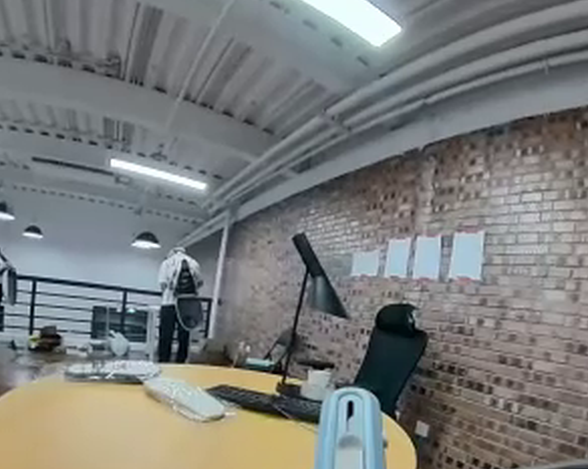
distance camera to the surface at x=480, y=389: 131 centimeters
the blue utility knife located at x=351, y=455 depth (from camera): 9 centimeters
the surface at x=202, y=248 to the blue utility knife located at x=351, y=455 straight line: 617 centimeters
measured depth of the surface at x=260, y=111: 345 centimeters
